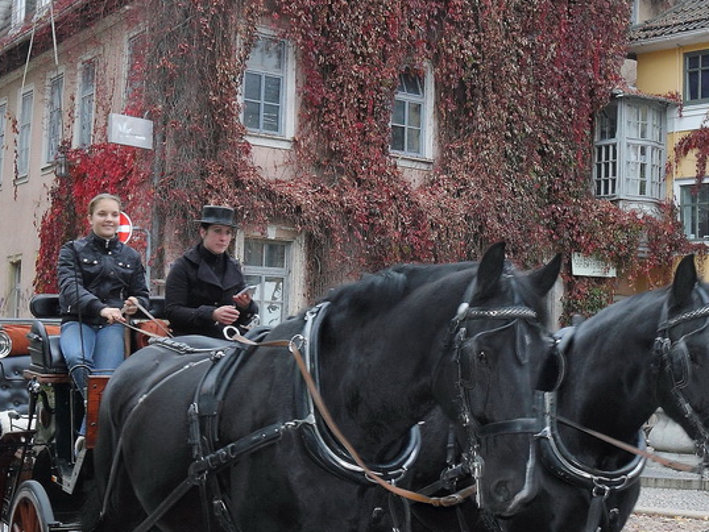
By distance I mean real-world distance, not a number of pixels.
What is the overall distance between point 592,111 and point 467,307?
24269mm

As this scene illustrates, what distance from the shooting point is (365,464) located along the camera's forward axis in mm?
4550

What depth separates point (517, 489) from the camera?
398 cm

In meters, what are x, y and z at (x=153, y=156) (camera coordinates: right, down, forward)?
(-3.26, -1.80, 21.40)

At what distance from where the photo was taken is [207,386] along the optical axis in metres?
5.33

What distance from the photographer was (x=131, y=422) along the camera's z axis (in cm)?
595

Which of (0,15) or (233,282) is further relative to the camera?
(0,15)

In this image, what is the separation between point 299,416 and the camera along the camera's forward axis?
470 cm

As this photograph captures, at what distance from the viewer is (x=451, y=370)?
4.29m

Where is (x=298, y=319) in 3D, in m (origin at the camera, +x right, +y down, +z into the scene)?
(-0.22, 0.21, 5.11)

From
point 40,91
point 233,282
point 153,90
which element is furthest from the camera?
point 40,91

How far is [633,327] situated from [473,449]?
1942mm

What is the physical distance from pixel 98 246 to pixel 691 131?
79.6 feet

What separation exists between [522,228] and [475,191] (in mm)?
1576

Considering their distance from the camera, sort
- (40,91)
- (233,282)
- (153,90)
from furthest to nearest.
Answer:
1. (40,91)
2. (153,90)
3. (233,282)

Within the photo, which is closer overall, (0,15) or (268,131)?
(268,131)

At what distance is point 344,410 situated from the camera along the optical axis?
464 cm

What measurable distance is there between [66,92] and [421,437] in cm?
2050

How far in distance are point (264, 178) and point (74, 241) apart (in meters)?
14.7

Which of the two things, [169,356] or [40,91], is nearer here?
[169,356]

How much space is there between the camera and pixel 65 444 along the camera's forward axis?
698 centimetres

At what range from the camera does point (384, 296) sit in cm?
470

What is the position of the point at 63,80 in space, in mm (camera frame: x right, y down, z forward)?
(-5412, -3465, 24666)
